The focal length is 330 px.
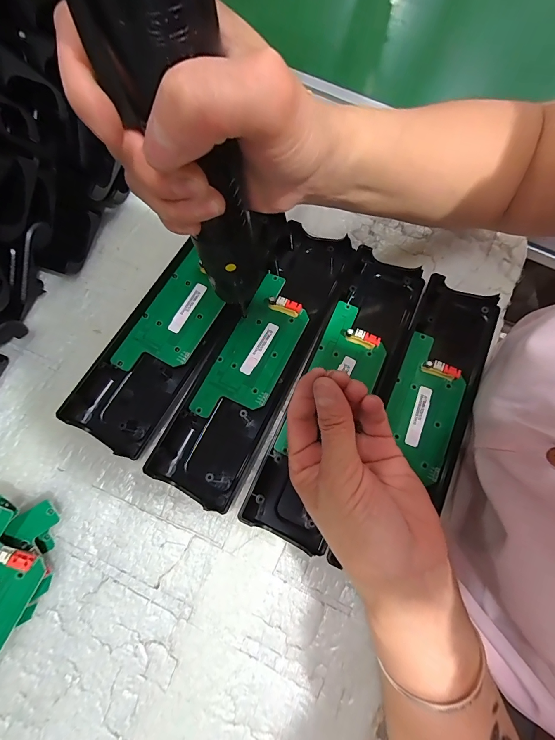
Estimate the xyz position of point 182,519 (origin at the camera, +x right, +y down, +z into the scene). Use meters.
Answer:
(-0.072, 0.113, 0.246)

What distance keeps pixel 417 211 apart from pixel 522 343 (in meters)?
0.112

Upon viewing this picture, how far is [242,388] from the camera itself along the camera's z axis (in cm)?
26.0

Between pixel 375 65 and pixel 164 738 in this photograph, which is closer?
pixel 164 738

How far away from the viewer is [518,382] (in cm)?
18.4

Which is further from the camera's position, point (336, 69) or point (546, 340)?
point (336, 69)

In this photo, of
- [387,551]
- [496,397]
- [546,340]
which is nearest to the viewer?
[387,551]

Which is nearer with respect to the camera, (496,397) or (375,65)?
(496,397)

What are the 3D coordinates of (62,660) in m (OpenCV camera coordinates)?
(-0.147, 0.199, 0.223)

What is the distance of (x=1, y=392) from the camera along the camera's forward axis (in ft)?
0.879

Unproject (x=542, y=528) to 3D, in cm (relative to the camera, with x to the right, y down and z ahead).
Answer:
(12.9, 7.7, 15.8)

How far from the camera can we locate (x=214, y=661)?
223 mm

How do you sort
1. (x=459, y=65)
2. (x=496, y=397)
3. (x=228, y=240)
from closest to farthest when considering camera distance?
(x=496, y=397), (x=228, y=240), (x=459, y=65)

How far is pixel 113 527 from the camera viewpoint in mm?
244

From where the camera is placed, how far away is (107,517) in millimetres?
246

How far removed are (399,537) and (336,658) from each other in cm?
13.4

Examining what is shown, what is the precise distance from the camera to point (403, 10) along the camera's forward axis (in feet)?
2.178

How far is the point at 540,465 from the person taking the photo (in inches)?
6.38

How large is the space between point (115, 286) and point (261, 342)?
14.5 centimetres

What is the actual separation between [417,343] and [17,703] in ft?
1.261

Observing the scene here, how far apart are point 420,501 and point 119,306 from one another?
27.7cm

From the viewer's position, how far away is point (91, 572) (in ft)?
0.775

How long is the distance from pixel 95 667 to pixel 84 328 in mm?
251
